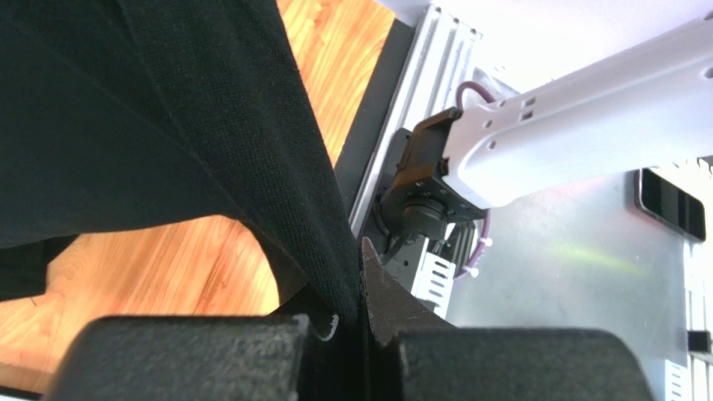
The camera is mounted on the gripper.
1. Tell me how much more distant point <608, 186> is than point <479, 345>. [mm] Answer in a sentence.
The gap is 537mm.
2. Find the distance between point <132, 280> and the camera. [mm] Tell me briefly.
Somewhere near 325mm.
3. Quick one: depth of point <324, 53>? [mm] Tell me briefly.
Roughly 458mm from the viewpoint.
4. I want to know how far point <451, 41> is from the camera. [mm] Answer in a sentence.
I'd say 538mm.
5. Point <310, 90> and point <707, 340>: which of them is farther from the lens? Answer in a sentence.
It would be point <707, 340>.
